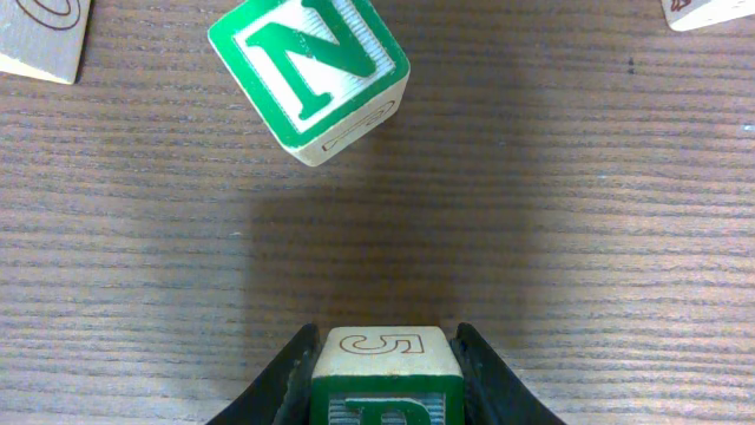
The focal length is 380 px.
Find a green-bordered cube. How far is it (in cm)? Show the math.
Position in the image: (386, 377)
Edges: (313, 376), (461, 376)
Size in pixels = 461 - 313 = 148 px
Physical size ≈ 2.8 cm
Depth = focal length · physical size / size in pixels = 380 · 2.8 / 148 = 7.2 cm
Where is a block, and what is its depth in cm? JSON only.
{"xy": [310, 52], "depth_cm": 7.2}
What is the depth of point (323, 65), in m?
0.073
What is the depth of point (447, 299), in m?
0.104
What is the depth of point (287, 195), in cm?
10.2
